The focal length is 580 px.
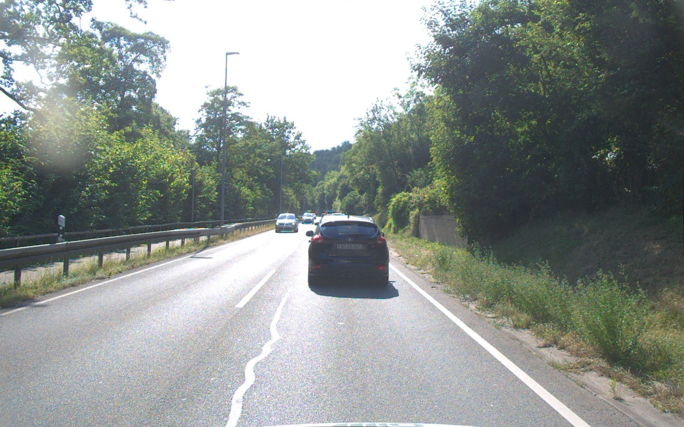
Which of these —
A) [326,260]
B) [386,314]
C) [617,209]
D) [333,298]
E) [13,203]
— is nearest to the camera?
[386,314]

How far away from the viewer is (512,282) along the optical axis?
878cm

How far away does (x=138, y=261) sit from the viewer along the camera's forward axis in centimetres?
1602

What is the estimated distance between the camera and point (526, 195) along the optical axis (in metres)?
17.0

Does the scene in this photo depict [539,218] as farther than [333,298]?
Yes

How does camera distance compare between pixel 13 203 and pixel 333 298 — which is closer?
pixel 333 298

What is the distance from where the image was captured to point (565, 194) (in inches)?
703

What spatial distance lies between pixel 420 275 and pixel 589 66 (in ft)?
20.1

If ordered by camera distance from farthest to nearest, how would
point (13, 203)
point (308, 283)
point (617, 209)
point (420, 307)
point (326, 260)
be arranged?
point (13, 203)
point (617, 209)
point (308, 283)
point (326, 260)
point (420, 307)

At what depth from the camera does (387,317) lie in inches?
341

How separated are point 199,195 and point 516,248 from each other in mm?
26425

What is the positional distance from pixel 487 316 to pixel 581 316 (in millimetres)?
2502

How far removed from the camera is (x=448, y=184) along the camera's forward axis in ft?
65.5

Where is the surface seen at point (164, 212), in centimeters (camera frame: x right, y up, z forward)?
(-993, -13, 3115)

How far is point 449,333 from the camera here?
7.42 meters

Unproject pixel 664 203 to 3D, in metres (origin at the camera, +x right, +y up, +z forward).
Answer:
(6.71, 0.14, 12.16)

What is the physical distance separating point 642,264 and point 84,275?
11.4 m

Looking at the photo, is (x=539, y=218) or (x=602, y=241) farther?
(x=539, y=218)

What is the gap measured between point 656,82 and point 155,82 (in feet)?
135

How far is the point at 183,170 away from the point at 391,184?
75.2 feet

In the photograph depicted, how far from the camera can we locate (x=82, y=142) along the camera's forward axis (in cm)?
2137

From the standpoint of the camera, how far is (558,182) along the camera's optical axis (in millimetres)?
15267

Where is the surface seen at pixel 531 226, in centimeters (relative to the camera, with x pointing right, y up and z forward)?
(525, -45, 1641)
